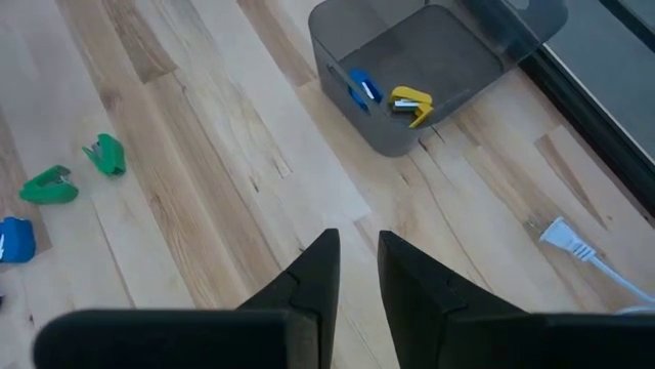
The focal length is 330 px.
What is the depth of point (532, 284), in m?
0.295
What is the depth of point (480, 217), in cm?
31.2
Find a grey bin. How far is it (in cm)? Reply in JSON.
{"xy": [440, 46], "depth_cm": 36.4}
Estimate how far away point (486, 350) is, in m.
0.047
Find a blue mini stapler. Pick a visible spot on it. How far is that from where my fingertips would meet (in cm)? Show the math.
Where the fingertips would meet: pixel (361, 243), depth ~ 10.9 cm
Blue mini stapler: pixel (16, 231), depth ~ 28.3 cm
Forward = object depth - fingertip depth = 28.3 - 10.9 = 17.4 cm
Right of the fingertips ~ -27.8 cm
Down from the fingertips ~ 2.0 cm
Straight-line distance = sqrt(forward**2 + right**2 + down**2) = sqrt(17.4**2 + (-27.8)**2 + 2.0**2) = 32.9 cm
